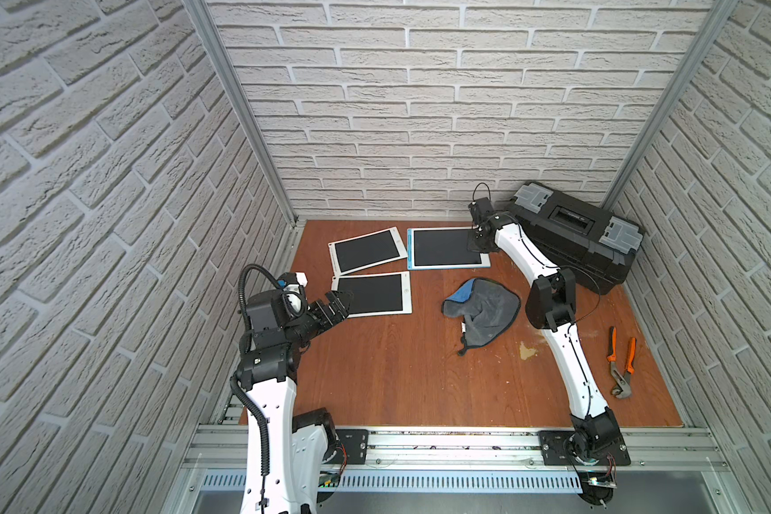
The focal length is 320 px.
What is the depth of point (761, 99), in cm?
65.0
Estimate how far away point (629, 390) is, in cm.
83.3
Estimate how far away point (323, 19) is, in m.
0.764
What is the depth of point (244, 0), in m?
0.737
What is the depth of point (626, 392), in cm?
82.8
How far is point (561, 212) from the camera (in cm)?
101.2
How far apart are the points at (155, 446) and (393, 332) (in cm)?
55.9
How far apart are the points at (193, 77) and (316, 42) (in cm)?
29.6
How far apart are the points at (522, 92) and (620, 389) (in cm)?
84.0
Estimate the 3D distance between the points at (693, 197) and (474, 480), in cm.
87.3
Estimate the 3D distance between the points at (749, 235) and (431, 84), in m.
0.819
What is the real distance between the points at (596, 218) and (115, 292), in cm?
115.8
